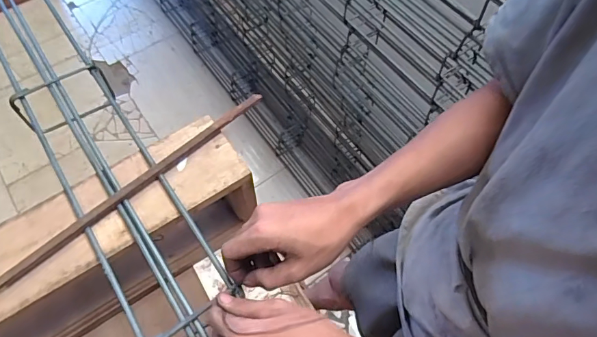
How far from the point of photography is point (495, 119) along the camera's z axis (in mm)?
411

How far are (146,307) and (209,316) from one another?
244mm

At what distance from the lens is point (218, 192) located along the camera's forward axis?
0.469m

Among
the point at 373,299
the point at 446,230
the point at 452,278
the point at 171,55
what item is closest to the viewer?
the point at 452,278

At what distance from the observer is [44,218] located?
44.5 centimetres

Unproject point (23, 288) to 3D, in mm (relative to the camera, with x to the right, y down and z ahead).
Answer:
(-276, 121, 409)

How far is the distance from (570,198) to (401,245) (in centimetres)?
35.0

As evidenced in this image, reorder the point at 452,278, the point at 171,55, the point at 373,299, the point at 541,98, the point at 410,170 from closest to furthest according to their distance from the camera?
the point at 541,98, the point at 410,170, the point at 452,278, the point at 373,299, the point at 171,55

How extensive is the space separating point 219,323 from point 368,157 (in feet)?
4.398

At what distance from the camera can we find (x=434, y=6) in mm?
1068

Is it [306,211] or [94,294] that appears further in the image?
[94,294]

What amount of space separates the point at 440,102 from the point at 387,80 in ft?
1.159

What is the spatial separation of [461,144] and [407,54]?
0.817 meters

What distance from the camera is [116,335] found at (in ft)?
1.743

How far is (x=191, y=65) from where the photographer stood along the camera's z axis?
201.4 cm

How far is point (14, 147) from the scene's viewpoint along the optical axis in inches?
69.66

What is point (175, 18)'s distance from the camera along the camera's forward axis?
2.169 meters

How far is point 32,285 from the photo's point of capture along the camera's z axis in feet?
1.349

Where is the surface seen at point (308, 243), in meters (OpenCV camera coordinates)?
(0.008, 0.067, 0.371)

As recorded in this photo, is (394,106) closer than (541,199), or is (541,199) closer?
(541,199)

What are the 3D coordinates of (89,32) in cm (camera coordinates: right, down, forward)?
(-110.2, -71.4, 216.1)

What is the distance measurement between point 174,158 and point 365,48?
0.844m

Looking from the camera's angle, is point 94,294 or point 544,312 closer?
point 544,312
